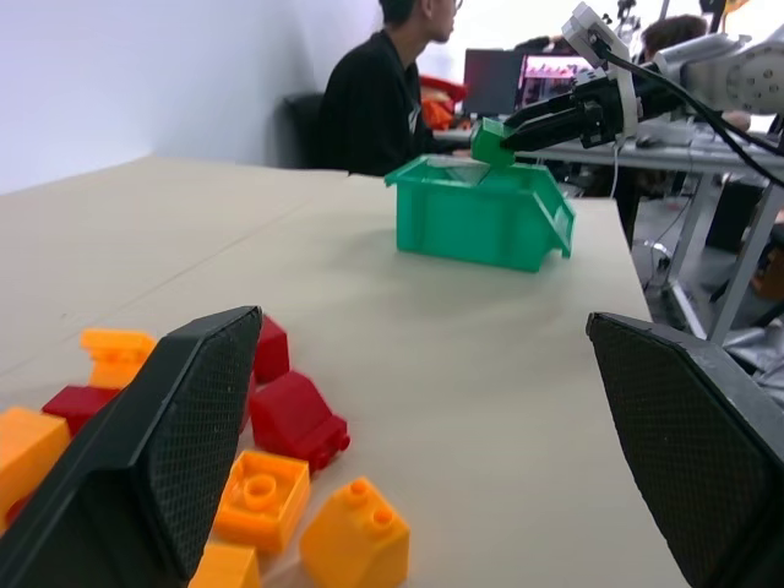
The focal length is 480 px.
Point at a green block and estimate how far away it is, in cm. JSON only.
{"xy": [491, 131], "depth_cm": 43.2}
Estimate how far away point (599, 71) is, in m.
0.398
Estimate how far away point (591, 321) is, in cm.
10.5
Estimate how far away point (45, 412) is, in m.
0.211
